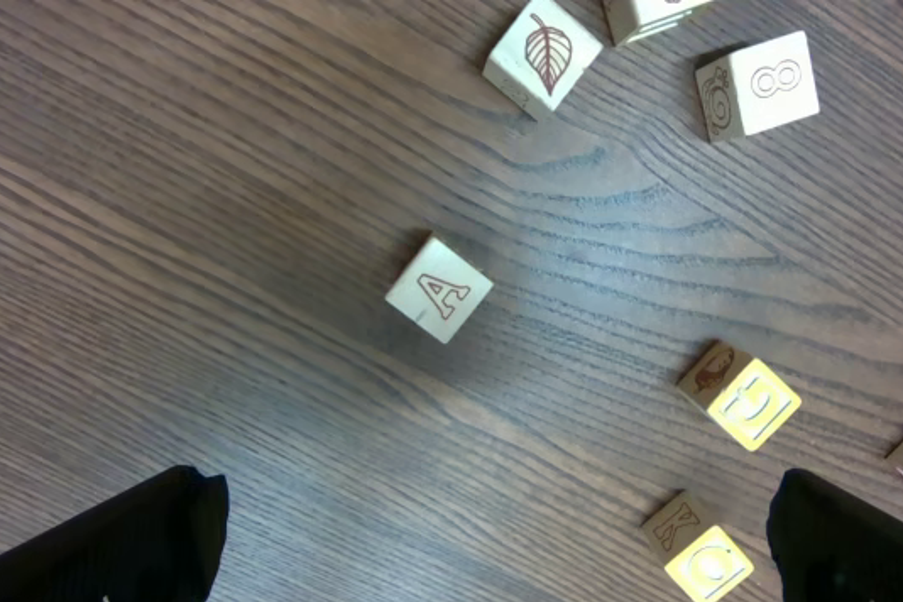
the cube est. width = 31mm.
